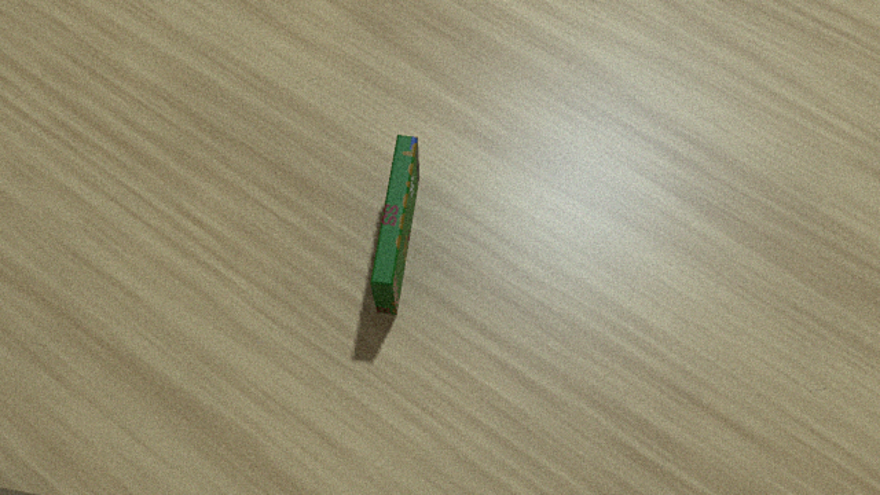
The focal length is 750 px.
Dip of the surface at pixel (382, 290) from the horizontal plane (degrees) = 89
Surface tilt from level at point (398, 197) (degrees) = 2
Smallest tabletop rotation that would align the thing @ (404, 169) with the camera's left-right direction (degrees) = 82
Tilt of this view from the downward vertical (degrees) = 23
